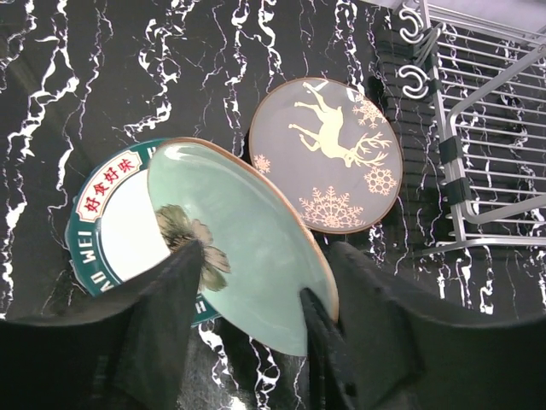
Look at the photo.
Distance from the fingertips to the rack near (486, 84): 37.3 centimetres.
